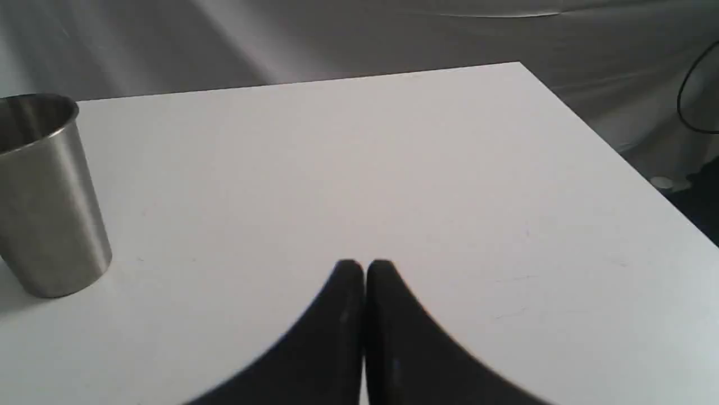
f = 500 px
The direct distance between the steel cup at (47, 198) and the spot at pixel (556, 320) works out to 13.5 inches.
The spot at pixel (474, 221) has a depth from the camera of 16.9 inches.
From the viewpoint, the spot at pixel (601, 167) is farther than the spot at pixel (5, 124) by approximately 6.4 inches.
